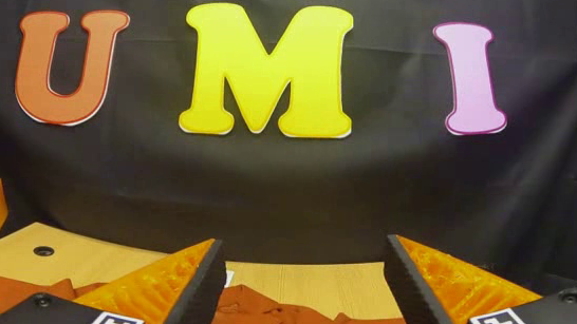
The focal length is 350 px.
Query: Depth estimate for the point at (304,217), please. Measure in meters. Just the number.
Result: 0.755
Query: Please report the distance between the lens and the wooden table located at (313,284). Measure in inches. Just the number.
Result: 27.8
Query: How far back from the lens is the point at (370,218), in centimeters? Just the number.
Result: 76.7
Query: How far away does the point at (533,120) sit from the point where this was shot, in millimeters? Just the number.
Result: 727
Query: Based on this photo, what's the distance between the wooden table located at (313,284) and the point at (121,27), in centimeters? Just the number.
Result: 77.2
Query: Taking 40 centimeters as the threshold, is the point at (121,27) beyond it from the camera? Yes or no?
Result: Yes.
